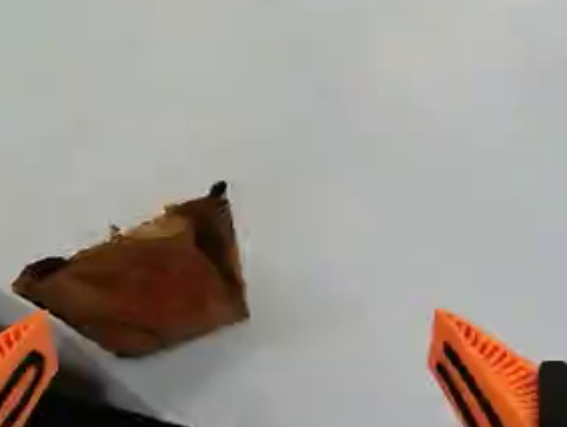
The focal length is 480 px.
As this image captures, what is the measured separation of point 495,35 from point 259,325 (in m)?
1.051

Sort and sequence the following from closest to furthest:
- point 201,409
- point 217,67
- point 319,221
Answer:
point 201,409
point 319,221
point 217,67

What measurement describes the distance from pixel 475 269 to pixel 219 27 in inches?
38.58

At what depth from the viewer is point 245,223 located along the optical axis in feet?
3.778

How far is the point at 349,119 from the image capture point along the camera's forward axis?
128.2 centimetres

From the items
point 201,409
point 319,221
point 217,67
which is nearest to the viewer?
point 201,409

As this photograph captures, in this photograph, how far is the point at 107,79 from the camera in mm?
1353

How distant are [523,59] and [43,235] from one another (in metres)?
1.354

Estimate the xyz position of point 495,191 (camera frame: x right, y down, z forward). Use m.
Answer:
(0.497, -0.051, 1.190)

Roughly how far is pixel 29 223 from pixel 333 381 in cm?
82.7

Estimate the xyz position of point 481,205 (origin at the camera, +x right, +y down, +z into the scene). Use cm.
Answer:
(45.9, -1.8, 117.2)

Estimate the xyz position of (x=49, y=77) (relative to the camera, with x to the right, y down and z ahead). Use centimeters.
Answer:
(-69.4, -40.2, 136.0)

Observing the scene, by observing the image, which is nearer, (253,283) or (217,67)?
(253,283)

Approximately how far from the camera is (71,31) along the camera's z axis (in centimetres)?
143.8

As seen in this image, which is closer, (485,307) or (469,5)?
(485,307)

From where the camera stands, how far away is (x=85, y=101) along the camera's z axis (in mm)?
1320

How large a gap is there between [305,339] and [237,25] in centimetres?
94.9

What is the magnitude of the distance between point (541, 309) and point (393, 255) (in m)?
0.317

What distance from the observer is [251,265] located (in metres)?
1.107

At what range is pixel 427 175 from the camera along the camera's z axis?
3.965 feet

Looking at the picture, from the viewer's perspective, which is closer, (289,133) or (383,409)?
(383,409)

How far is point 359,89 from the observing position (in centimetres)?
132.7

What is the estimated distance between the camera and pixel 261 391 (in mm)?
982
